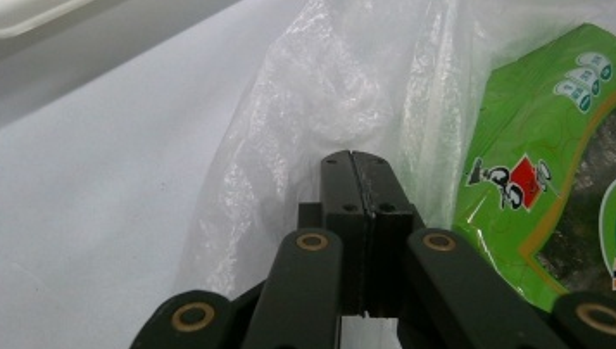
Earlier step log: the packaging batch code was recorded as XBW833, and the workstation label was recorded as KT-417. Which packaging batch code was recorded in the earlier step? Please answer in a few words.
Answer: Batch code XBW833
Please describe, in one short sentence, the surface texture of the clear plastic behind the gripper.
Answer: The clear plastic has a crinkled, wrinkled surface with shiny highlights.
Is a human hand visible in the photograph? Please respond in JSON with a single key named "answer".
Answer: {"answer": "no"}
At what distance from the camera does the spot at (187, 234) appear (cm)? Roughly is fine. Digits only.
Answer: 10
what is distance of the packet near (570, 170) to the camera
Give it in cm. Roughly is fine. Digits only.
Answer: 11
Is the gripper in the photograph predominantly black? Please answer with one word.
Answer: Yes
